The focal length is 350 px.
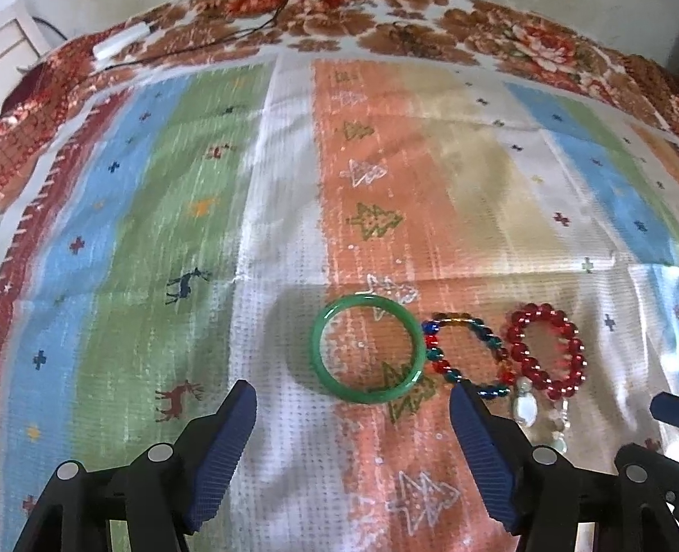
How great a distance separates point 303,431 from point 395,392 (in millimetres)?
59

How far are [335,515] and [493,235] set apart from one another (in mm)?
241

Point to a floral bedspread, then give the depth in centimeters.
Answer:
(402, 26), 56.6 centimeters

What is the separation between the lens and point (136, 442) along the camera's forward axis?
0.549 feet

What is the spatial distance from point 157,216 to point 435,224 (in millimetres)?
239

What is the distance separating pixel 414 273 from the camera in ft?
0.815

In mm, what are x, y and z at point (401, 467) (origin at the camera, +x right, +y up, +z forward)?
(35, -108, 172)

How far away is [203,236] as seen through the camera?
0.848 ft

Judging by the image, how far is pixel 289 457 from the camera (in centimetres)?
17.1

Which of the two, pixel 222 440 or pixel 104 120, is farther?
pixel 104 120

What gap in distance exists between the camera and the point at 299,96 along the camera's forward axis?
1.269 feet

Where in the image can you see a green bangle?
[367,349]

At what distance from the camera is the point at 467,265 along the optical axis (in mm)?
253

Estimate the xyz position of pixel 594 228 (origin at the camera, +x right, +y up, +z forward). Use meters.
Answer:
(0.262, 0.054, 0.284)

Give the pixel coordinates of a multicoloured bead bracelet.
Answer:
[464, 353]

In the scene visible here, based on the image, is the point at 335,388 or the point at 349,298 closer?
the point at 335,388

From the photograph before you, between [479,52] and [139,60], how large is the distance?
0.675m

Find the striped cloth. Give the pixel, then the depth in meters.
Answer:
(290,209), 0.279 meters

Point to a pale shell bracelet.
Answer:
(541,412)

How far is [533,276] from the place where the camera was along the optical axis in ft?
0.812

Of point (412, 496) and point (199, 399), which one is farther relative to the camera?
point (199, 399)

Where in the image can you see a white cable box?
[121, 42]

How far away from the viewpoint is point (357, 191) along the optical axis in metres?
0.294
